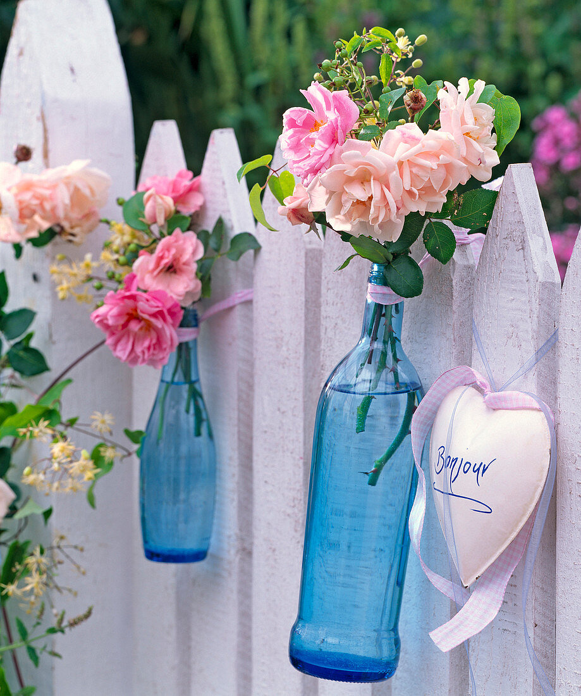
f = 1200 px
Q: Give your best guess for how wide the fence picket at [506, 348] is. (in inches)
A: 2.3 in
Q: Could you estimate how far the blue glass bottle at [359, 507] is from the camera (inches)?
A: 35.2 in
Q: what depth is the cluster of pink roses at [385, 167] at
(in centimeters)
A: 78.6 cm
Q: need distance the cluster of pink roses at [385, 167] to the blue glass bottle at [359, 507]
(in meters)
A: 0.261 m
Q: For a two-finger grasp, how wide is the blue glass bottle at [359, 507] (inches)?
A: 2.9 in
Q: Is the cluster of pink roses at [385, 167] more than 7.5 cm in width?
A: Yes
